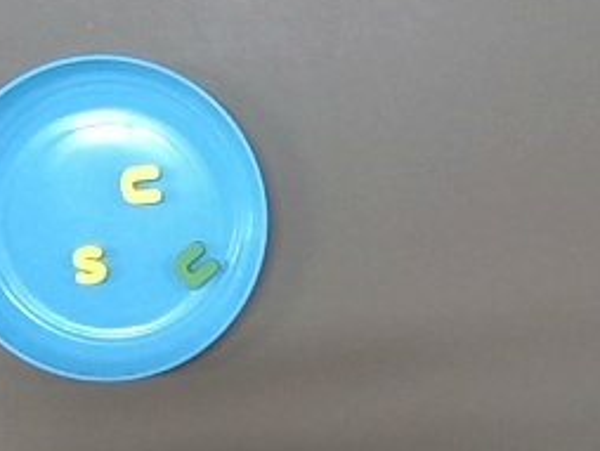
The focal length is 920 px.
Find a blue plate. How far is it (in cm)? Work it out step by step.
Position in the image: (41, 175)
Edge pixels: (30, 71), (177, 364)
Size in pixels = √((177 - 30)² + (364 - 71)²) = 328 px
Physical size ≈ 19.8 cm
Distance from the camera = focal length × physical size / size in pixels = 920 × 19.8 / 328 = 55.5 cm
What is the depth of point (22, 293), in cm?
57.0
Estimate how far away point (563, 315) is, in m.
0.582
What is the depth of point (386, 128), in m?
0.571
